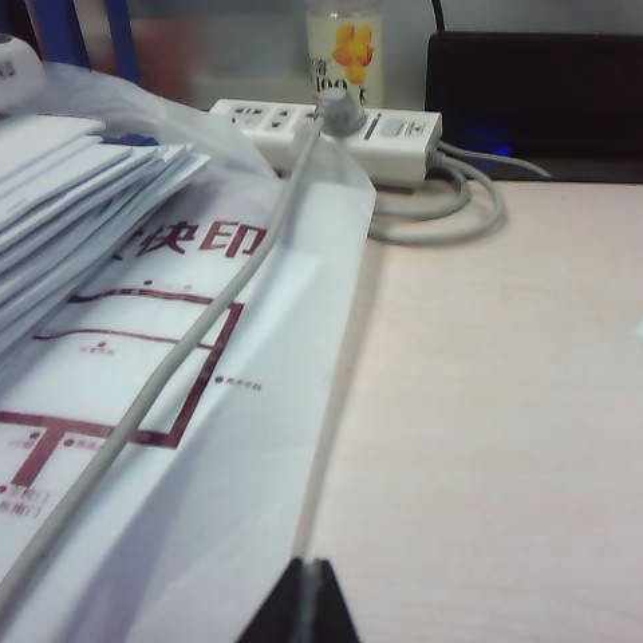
[request] which way to nudge the arm for the power strip seen at (394,141), left or right
[reply] Right.
[request] How far to go forward till I'm level with the power strip seen at (394,141)?
[reply] Roughly 39.9 centimeters.
